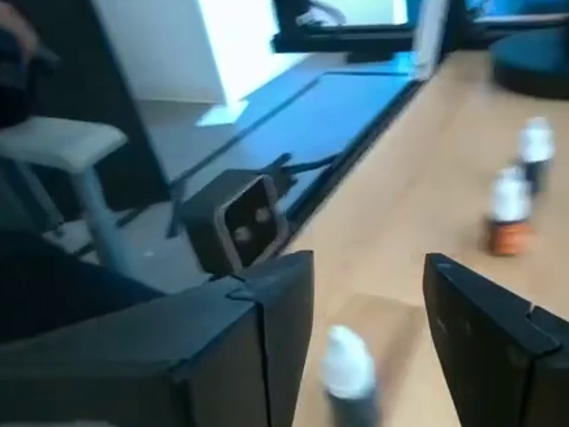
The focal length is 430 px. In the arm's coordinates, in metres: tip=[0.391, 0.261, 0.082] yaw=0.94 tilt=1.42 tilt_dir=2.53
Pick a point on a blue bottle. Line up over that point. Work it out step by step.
Blue bottle: pixel (347, 378)
Spot straight below the gripper: below the picture
Gap right in the picture ≈ -0.014 m
Gap up in the picture ≈ 0.013 m
Picture right, in the arm's axes = (cos(yaw), sin(yaw)) = (cos(0.94), sin(0.94)) = (0.590, 0.808)
Picture up, in the arm's axes = (-sin(yaw), cos(yaw)) = (-0.808, 0.590)
Move = gap right × picture right + gap up × picture up = -0.014 × (0.590, 0.808) + 0.013 × (-0.808, 0.590) = (-0.019, -0.004) m
New position = tip + move = (0.391, 0.261) + (-0.019, -0.004) = (0.372, 0.257) m
Distance to move = √((-0.019)² + (-0.004)²) = 0.019 m
Lined up before the move (within 0.02 m)? 0.019 < 0.02, so yes
